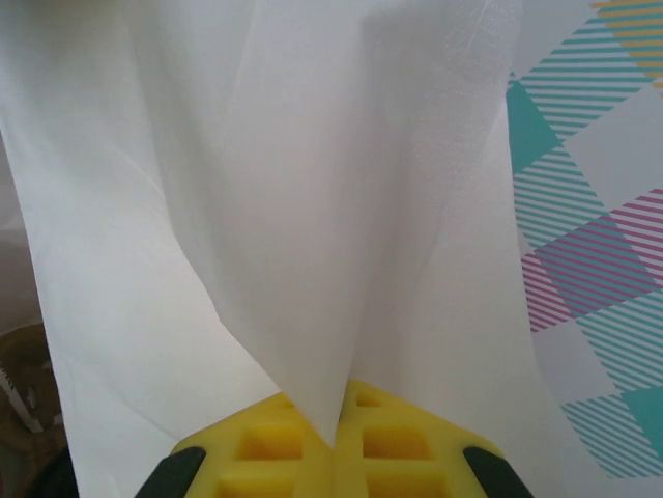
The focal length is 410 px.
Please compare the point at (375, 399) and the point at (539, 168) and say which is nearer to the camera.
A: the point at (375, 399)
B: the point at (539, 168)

A

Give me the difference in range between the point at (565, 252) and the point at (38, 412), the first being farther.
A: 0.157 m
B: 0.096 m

B

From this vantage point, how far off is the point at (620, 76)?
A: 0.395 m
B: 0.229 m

A

